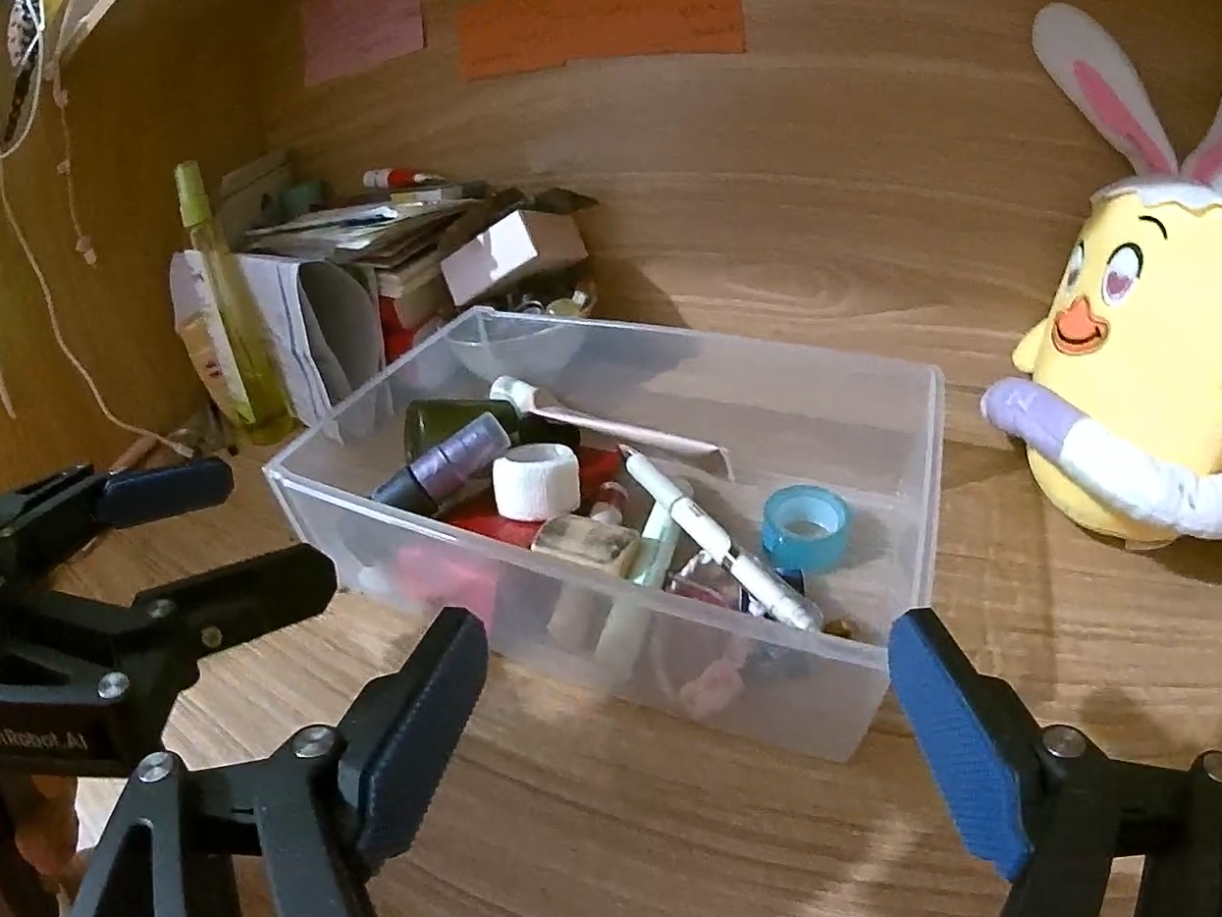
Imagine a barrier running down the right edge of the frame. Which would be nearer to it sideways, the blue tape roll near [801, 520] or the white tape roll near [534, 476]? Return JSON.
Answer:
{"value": "the blue tape roll"}
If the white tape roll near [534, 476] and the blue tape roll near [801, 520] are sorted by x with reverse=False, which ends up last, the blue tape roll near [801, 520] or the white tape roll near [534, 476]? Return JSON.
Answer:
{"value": "the blue tape roll"}
